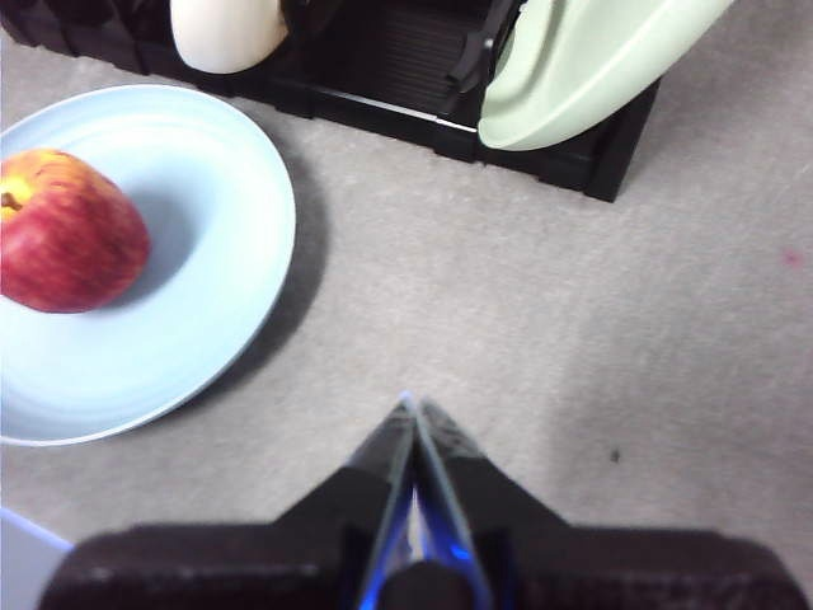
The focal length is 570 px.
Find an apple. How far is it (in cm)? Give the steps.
Location: (74, 247)
Endpoints: (74, 156), (74, 311)
Size in pixels = 311 − 156 = 155 px
True size ≈ 7.1 cm
Depth = focal length × true size / size in pixels = 570 × 7.1 / 155 = 26.1 cm
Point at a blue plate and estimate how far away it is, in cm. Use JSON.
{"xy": [89, 375], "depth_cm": 28.0}
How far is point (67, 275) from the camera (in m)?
0.251
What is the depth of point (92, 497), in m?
0.263
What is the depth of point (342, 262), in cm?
30.1
